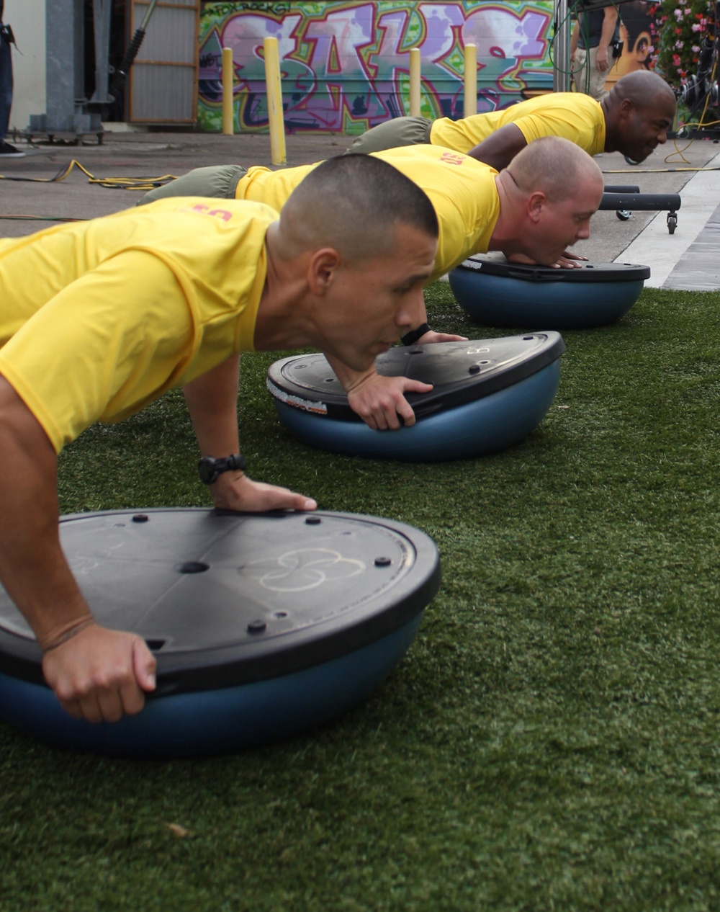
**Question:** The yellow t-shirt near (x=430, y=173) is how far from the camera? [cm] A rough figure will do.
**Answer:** Looks like 386cm.

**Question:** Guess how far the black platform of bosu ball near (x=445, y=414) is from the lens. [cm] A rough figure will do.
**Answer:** 353cm from the camera.

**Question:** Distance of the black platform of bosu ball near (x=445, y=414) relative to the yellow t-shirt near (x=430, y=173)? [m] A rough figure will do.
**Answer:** It's about 0.69m.

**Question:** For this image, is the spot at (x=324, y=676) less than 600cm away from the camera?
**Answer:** Yes.

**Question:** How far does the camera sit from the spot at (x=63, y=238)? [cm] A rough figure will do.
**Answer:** About 273cm from the camera.

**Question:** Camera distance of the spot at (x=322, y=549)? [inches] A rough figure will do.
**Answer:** I'd say 109in.

